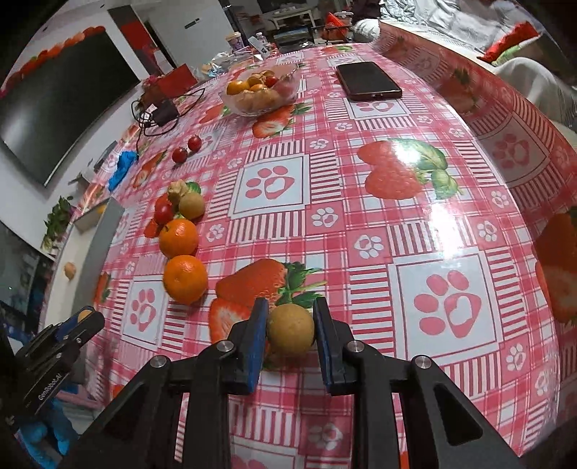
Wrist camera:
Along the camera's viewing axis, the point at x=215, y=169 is twenty-four centimetres out.
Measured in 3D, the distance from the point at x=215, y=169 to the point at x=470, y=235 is twenty-six centimetres.
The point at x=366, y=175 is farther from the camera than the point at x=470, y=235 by five centimetres.
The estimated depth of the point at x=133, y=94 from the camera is one hundred seventy-four centimetres.
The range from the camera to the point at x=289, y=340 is nine centimetres.
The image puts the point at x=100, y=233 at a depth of twenty-four centimetres.
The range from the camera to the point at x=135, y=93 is one hundred seventy-nine centimetres.
